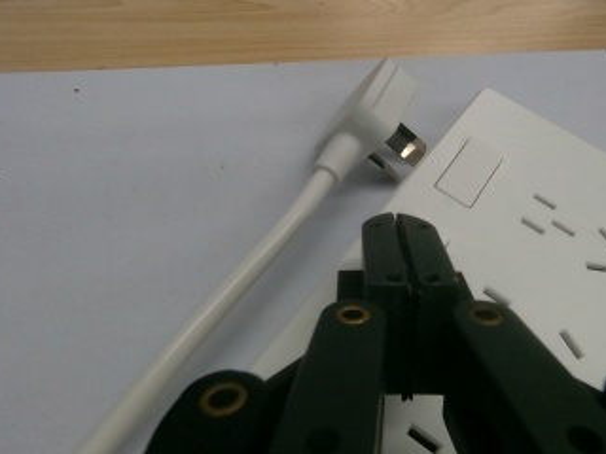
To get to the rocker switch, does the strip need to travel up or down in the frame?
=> up
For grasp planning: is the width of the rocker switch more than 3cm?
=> nope
